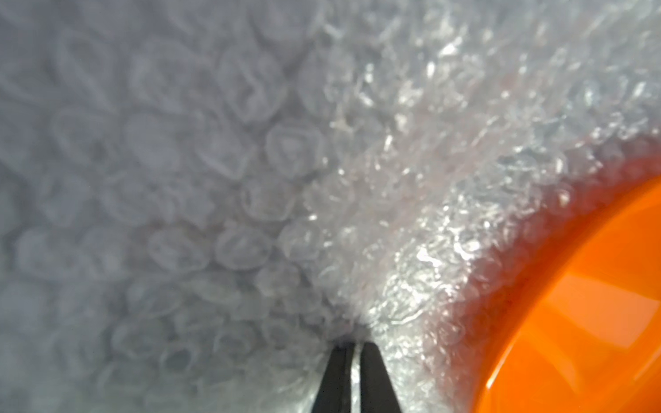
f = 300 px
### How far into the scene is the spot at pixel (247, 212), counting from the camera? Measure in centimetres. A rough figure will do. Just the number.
7

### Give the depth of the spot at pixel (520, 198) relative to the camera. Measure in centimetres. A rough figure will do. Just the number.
9

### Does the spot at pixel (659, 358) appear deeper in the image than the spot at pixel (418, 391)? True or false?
true

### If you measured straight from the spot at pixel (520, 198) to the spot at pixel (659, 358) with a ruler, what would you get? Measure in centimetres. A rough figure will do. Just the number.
14

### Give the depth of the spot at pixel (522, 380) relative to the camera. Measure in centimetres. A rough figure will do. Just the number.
12

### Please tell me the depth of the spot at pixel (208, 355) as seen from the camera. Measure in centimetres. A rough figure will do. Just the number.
9

